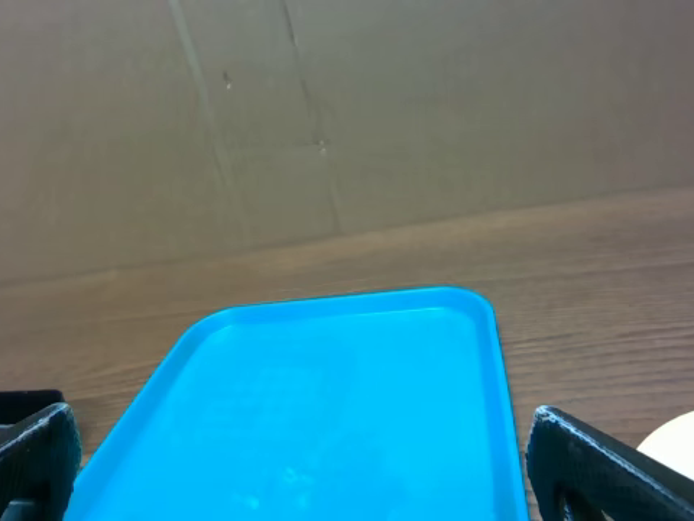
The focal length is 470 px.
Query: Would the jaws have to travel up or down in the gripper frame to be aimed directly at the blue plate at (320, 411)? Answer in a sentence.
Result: You'd move down.
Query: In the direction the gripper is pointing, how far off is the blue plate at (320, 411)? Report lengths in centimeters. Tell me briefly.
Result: 20.3 cm more.
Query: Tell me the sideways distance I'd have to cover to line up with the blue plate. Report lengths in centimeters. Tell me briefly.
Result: 1.3 cm to the right.
